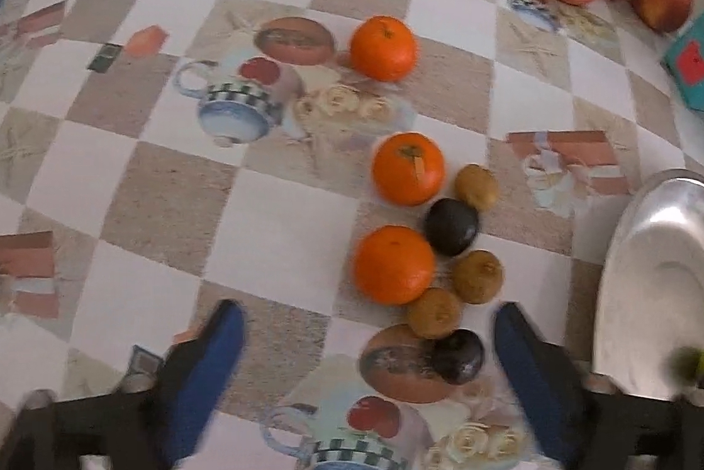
Can the hand, opened 5.9 cm, get around the small dark fruit @ <450, 223>? Write 1 for yes and 0 for no.
Answer:
1
distance camera the large steel bowl
Reply in plain English.
Answer:
From where the picture was taken, the large steel bowl is about 21.1 cm away.
Work out how far the small dark fruit @ <450, 223> is from the camera's viewpoint. Reply in plain English.
Answer:
From the lens, the small dark fruit @ <450, 223> is about 18.1 cm away.
